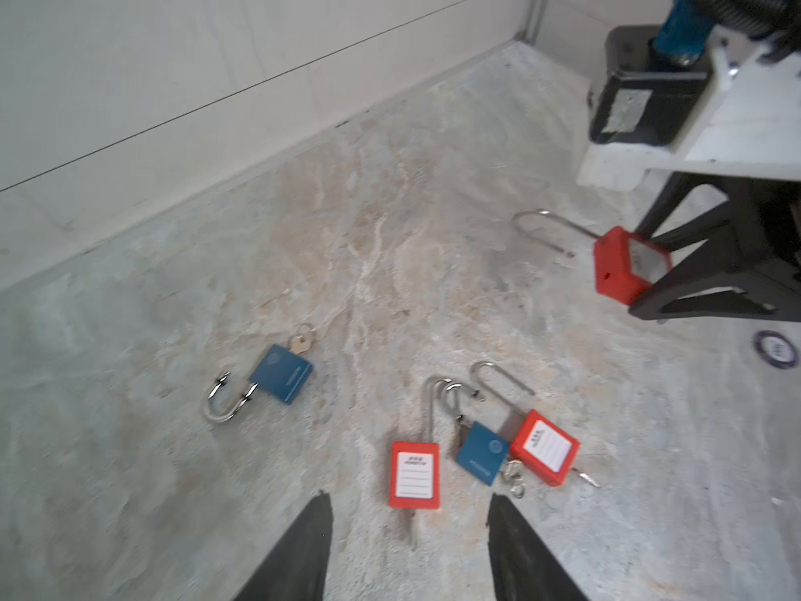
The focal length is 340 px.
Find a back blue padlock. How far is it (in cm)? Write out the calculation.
Pixel: (281, 374)
Endpoints: (261, 360), (303, 385)
Apparent span = √((303 - 261)² + (385 - 360)²) = 49 px
Actual span ≈ 4.4 cm
Depth = focal length · actual span / apparent span = 340 · 4.4 / 49 = 30.5 cm
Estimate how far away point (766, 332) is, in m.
0.35
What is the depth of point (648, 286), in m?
0.20
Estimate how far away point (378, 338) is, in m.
0.34
